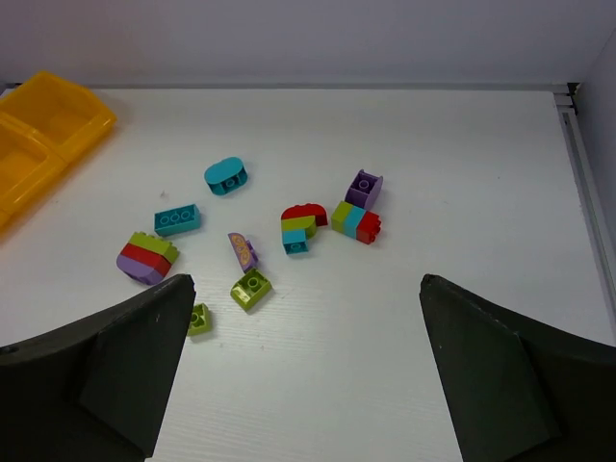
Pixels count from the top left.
Since the purple lego near (364, 190) won't move, the purple brick near (140, 271) must go to the right in the image to meet it.
To reach the glossy orange tray near (54, 119), the purple lego near (364, 190) would have to move horizontally in the image, toward the left.
Camera depth of the purple brick near (140, 271) relative to the glossy orange tray near (54, 119): closer.
